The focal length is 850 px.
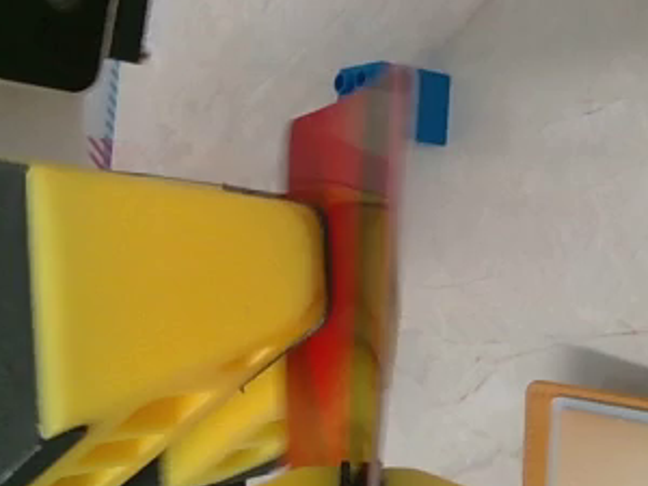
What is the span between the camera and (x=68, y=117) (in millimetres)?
179

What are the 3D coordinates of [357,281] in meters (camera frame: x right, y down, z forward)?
(0.004, 0.005, 0.105)

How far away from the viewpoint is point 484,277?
348 mm

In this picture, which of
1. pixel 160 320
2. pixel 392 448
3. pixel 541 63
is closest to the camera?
pixel 160 320

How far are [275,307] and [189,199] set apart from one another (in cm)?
1.8

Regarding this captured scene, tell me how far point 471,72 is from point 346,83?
0.177 ft

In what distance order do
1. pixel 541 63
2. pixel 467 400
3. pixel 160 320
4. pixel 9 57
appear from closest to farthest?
pixel 160 320 < pixel 9 57 < pixel 541 63 < pixel 467 400

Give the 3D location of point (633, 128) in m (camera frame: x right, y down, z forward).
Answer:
(0.108, -0.040, 0.290)

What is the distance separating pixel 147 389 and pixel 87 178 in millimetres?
27

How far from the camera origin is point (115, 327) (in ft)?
0.344

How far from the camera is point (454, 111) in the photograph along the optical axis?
0.368m

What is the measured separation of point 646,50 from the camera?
286 millimetres

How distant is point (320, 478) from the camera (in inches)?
3.40

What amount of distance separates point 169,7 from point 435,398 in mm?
411

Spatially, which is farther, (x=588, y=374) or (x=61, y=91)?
(x=588, y=374)

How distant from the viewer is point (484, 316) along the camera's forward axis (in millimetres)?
347

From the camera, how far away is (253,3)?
531mm

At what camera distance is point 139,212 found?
107 millimetres

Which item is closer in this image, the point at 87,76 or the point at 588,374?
the point at 87,76

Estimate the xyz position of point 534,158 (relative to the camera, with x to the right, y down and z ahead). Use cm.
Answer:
(8.2, -3.3, 32.7)

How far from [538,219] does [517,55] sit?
0.068 m

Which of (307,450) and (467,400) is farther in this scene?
(467,400)
